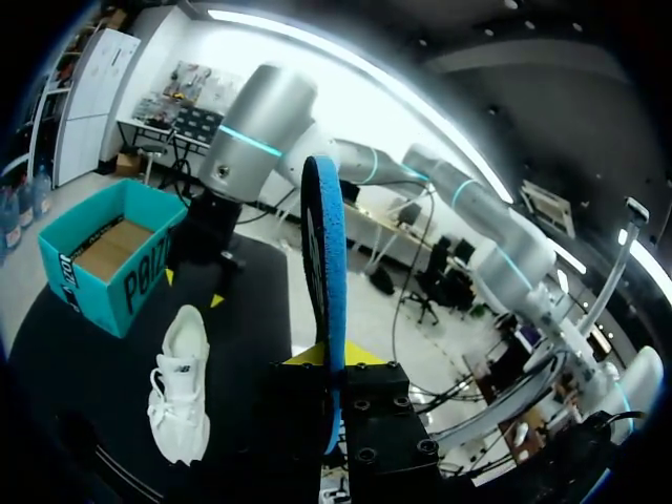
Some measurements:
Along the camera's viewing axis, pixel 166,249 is 45 cm out.
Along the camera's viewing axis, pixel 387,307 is 267 cm out.
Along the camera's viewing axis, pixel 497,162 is 278 cm out.
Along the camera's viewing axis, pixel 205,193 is 25 cm out.
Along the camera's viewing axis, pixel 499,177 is 292 cm out.
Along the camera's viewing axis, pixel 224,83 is 179 cm out.
